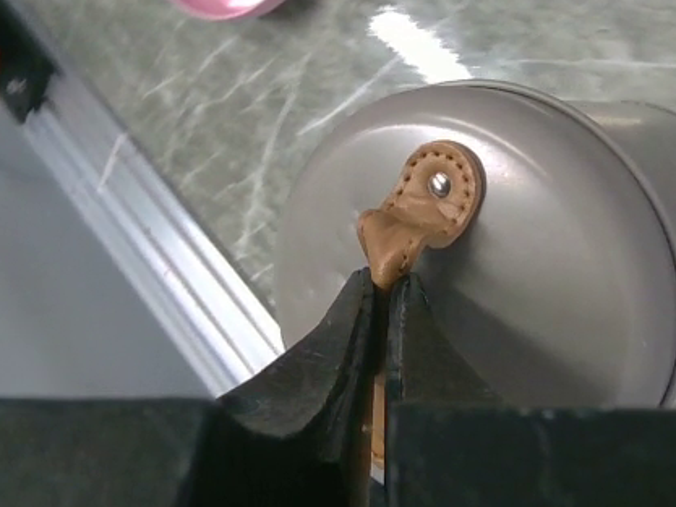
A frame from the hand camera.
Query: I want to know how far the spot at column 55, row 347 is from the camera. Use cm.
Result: 61.6
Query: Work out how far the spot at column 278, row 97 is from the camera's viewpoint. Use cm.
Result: 38.8
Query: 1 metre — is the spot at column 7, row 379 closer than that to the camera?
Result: yes
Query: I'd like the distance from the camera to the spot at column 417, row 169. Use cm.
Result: 13.7
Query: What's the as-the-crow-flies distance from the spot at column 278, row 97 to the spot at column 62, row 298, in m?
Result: 0.318
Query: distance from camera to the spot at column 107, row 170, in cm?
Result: 51.4
